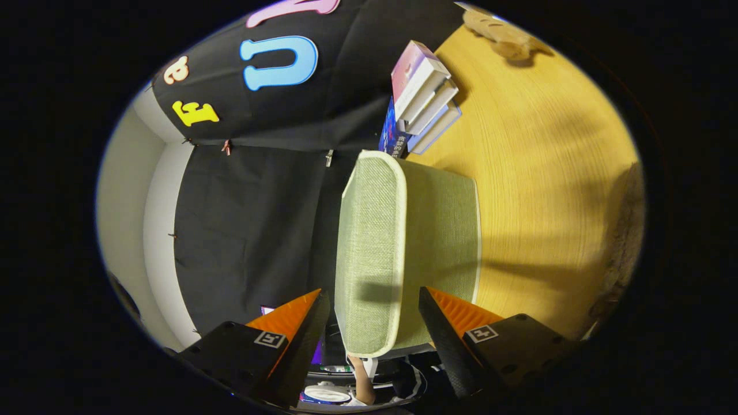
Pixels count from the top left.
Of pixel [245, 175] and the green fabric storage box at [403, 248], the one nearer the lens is the green fabric storage box at [403, 248].
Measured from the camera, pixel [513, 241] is 0.186 metres away.
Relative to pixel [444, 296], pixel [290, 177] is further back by 0.882 metres.
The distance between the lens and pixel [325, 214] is 1.016 metres.
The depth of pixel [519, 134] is 0.166 metres.
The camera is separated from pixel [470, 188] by 0.254 metres.
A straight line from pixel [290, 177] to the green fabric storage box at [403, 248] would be 1.016 metres long.
